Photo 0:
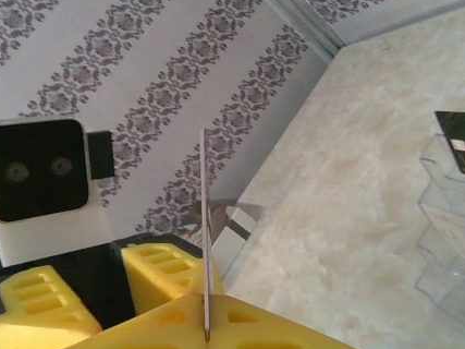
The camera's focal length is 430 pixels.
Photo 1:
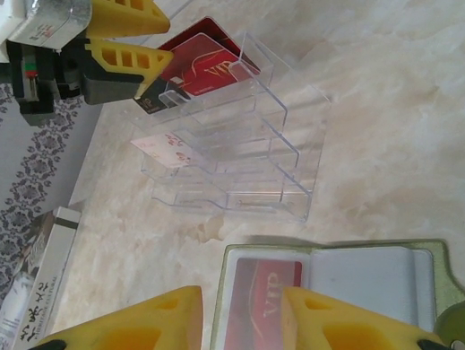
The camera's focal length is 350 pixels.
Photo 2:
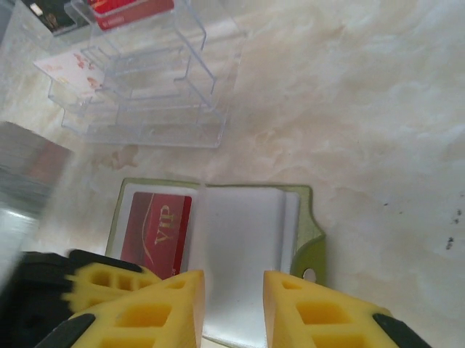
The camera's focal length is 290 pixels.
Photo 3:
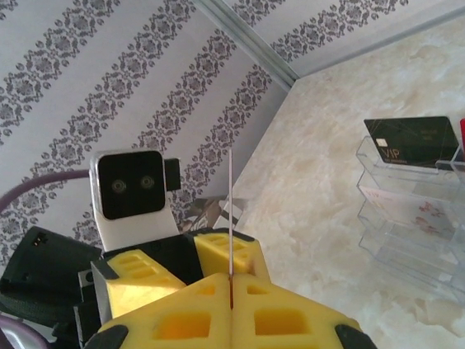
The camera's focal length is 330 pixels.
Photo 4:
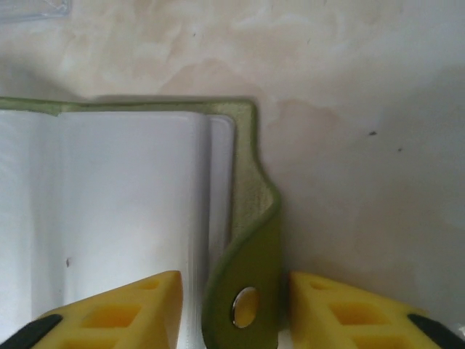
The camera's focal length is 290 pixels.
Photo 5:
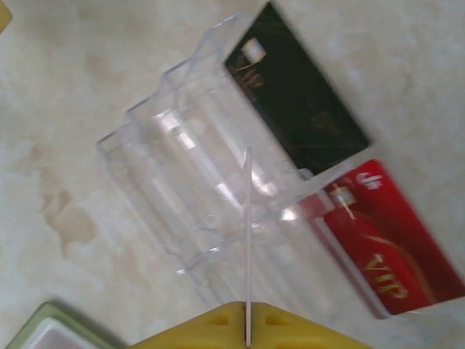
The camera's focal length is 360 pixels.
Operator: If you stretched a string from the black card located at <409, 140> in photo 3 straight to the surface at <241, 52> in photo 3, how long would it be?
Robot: ~64.1 centimeters
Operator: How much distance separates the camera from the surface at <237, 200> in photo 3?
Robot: ~70.8 centimeters
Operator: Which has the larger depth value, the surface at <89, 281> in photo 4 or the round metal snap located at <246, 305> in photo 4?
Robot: The surface at <89, 281> in photo 4
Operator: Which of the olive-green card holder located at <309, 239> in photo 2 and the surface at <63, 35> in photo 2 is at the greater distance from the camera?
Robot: The surface at <63, 35> in photo 2
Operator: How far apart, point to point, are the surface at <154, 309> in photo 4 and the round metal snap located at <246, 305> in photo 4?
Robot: ~2.3 centimeters
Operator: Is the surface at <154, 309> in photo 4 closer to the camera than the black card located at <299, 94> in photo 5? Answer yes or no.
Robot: Yes
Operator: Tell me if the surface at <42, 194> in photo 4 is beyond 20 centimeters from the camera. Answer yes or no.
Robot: No
